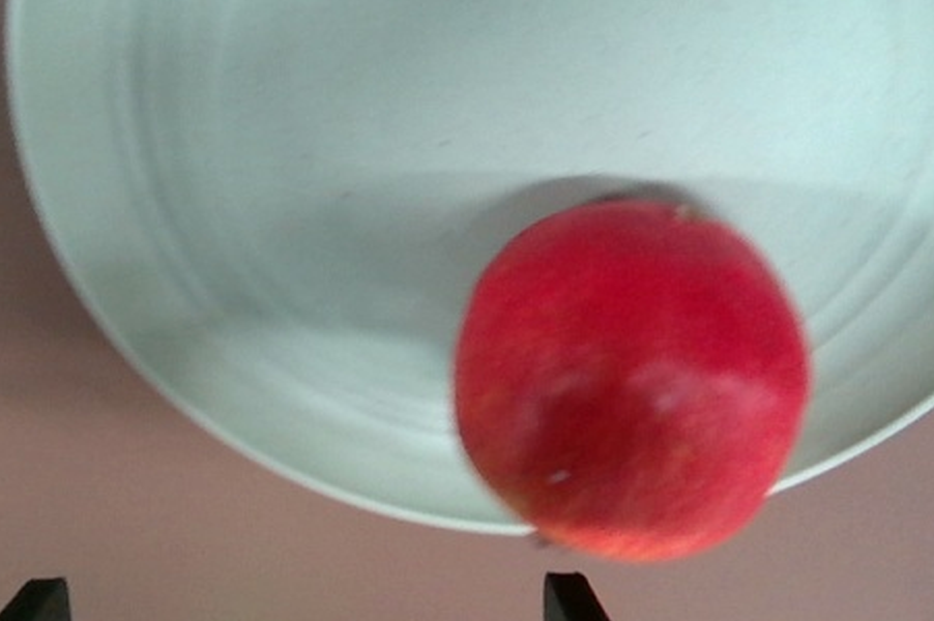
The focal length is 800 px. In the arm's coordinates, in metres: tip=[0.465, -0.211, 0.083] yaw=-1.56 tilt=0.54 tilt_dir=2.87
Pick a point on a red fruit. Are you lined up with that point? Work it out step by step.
Red fruit: pixel (630, 369)
Going straight down, the gripper lands at: (367, 337)
Error right in the picture ~ 0.060 m
Error up in the picture ~ 0.037 m (measured in the arm's xy plane; from this camera angle, the point appears below the landing spot)
Picture right, in the arm's axes = (cos(yaw), sin(yaw)) = (cos(-1.56), sin(-1.56)) = (0.011, -1.000)
Picture up, in the arm's axes = (-sin(yaw), cos(yaw)) = (1.000, 0.011)
Move = error right * picture right + error up * picture up = 0.060 * (0.011, -1.000) + 0.037 * (1.000, 0.011) = (0.038, -0.060) m
Target = tip + move = (0.465, -0.211) + (0.038, -0.060) = (0.503, -0.271) m
Distance to move = sqrt(0.038**2 + (-0.060)**2) = 0.071 m
Lined up (within 0.02 m)? 0.071 >= 0.02, so no
